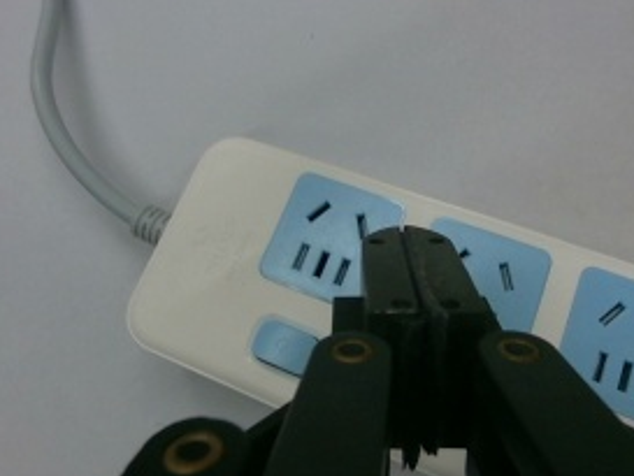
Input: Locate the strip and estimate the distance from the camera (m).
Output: x=221, y=261, 0.15 meters
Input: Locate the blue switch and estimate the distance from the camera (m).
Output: x=284, y=342, 0.14 meters
